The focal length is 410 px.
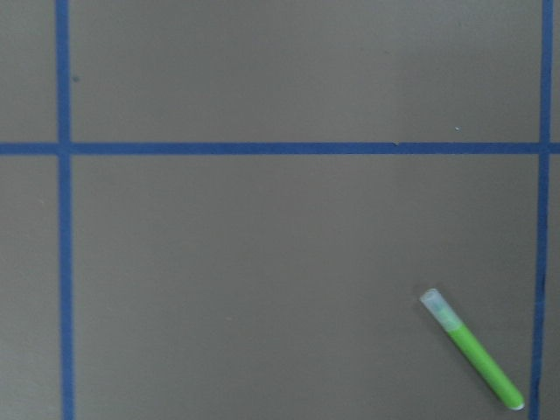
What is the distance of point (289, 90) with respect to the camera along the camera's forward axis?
1.099 feet

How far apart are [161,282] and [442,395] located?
0.873 ft

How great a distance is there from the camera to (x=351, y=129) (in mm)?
341

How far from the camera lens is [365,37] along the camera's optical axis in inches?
13.30

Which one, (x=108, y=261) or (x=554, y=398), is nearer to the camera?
(x=108, y=261)

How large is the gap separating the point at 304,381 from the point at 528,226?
23.9 cm

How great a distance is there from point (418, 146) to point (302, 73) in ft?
0.38

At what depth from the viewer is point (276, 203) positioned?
33.9cm

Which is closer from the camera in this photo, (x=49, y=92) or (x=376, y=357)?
(x=49, y=92)

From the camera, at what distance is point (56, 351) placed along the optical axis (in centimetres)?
33.1

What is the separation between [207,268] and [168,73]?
0.16m

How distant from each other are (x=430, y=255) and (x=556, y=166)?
0.451ft

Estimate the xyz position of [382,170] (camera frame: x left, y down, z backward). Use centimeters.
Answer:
(-8.7, -3.5, -34.6)

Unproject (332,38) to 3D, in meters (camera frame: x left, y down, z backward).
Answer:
(-0.043, -0.144, -0.336)

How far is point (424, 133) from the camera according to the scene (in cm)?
34.7

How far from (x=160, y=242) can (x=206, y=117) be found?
109 millimetres

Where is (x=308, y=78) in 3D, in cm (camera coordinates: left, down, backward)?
(-2.3, -11.0, -33.6)

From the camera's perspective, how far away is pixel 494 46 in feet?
1.14

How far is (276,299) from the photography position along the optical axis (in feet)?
1.13

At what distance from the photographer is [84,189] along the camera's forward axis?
0.33 meters
